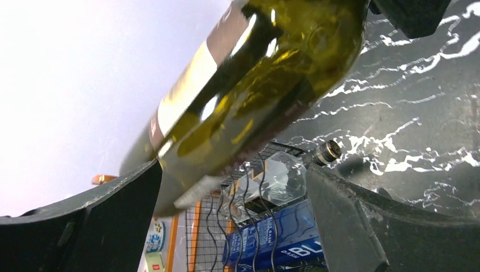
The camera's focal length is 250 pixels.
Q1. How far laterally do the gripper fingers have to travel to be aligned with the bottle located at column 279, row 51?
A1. 22 mm to the right

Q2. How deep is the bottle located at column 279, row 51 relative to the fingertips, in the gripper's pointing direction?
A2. 20 mm

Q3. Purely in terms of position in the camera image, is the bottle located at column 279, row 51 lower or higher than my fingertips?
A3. higher

